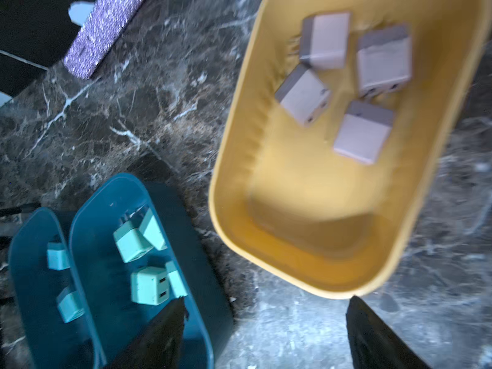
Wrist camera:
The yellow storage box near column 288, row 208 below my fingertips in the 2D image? no
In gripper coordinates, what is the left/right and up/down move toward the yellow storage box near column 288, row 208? right: 0.029m, then down: 0.038m
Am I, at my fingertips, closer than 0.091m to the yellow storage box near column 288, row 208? no
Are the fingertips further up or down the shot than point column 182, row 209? down
